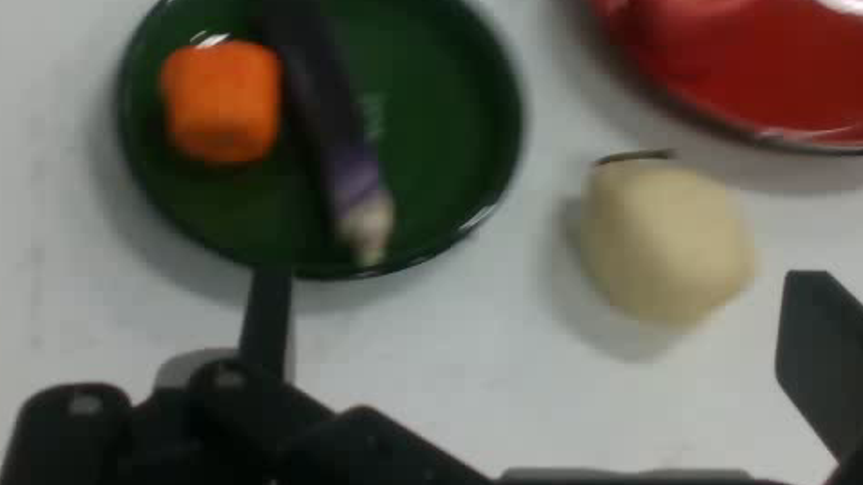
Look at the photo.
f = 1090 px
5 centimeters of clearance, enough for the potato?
no
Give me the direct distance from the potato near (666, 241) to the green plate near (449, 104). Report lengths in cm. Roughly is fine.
15 centimeters
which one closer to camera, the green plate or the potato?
the potato
